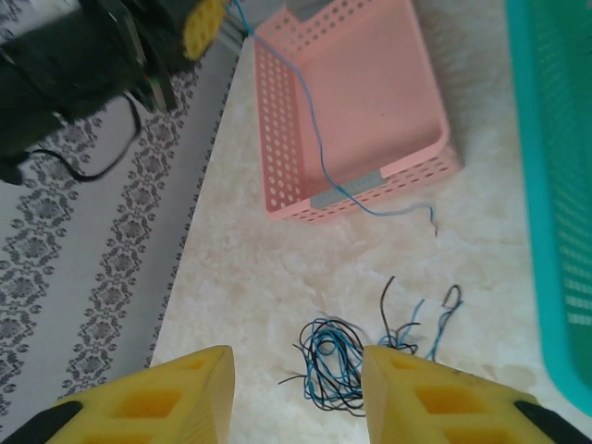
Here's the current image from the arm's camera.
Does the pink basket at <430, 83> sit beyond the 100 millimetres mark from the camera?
Yes.
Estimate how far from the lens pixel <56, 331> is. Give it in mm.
About 563 millimetres.
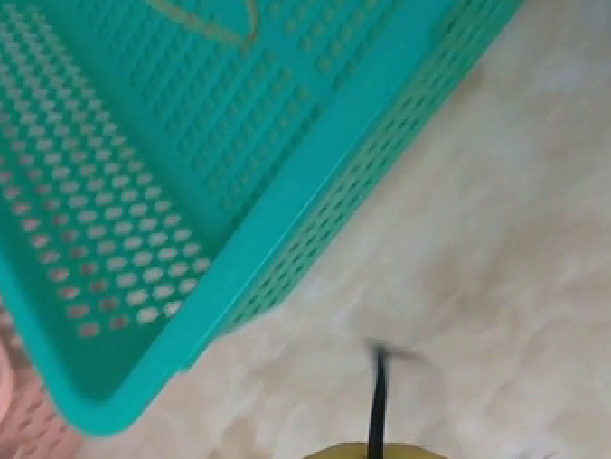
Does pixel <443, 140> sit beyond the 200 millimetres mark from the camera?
Yes.
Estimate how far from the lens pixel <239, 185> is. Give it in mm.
About 366 millimetres.
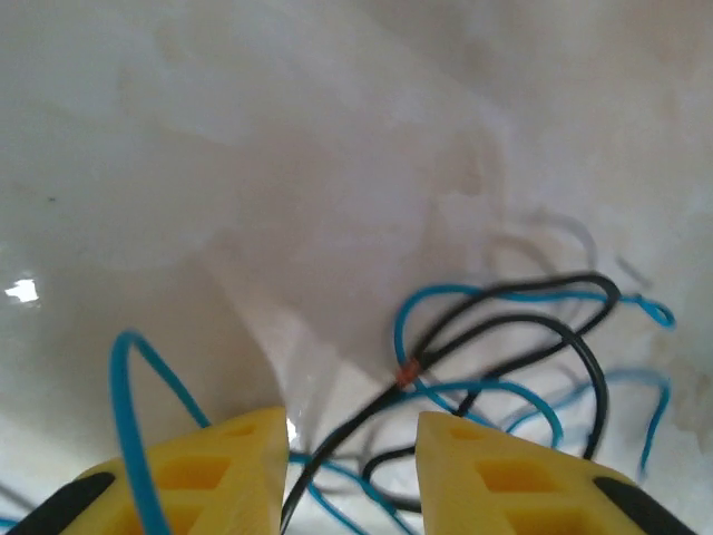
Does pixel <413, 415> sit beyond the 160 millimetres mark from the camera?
No.
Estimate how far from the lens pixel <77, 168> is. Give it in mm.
About 67 millimetres.
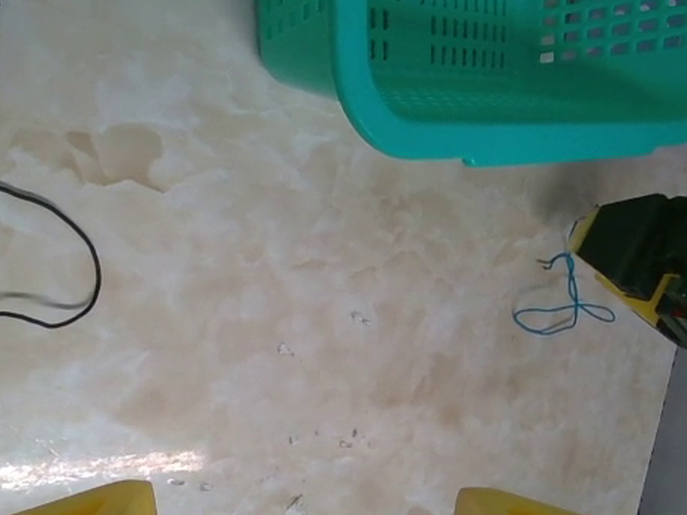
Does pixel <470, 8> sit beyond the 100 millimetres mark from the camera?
Yes.
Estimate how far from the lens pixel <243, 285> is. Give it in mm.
About 290 millimetres.
